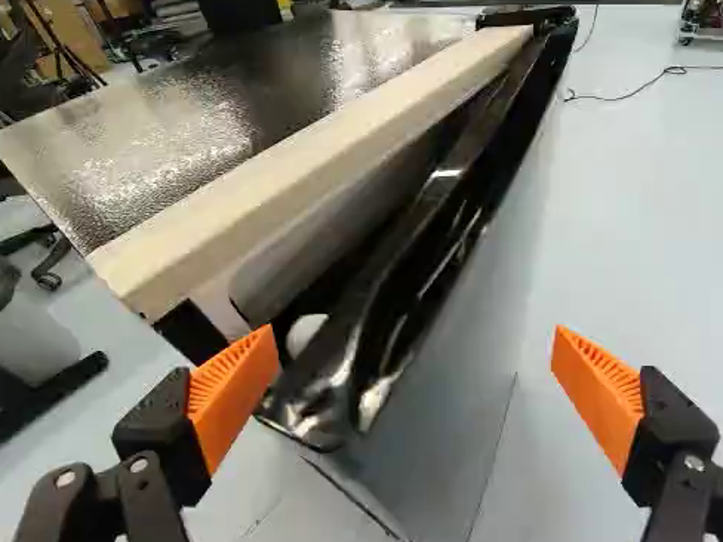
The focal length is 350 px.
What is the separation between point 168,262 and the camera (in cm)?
18.1

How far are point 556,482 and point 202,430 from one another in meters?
0.840

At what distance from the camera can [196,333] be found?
196 mm

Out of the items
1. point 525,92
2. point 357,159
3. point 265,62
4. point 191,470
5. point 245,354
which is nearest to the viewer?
point 191,470

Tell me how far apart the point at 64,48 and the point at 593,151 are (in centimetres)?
431.1

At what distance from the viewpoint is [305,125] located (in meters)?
0.266

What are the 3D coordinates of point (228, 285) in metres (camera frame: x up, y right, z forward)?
(-0.007, -0.069, 0.201)

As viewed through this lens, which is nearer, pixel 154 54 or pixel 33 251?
pixel 33 251

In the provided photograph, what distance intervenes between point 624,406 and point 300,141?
0.233 meters

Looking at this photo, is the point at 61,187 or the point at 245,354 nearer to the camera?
the point at 245,354

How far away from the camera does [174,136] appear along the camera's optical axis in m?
0.290

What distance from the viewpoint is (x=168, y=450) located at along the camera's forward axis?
0.396 ft

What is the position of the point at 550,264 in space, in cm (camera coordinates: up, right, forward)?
(1.9, 62.5, 108.7)

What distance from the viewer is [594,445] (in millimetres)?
730

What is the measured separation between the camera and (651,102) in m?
1.685

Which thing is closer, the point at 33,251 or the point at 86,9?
the point at 33,251

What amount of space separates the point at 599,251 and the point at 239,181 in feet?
4.018

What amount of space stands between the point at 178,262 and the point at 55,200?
137 millimetres

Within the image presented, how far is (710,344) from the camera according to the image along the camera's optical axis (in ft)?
2.627

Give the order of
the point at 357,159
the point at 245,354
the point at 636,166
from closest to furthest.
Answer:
the point at 245,354
the point at 357,159
the point at 636,166

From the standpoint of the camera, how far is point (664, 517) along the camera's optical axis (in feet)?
0.262

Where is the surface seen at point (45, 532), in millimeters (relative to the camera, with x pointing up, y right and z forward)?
(-65, -78, 99)

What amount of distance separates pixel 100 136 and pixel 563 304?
1.073 m
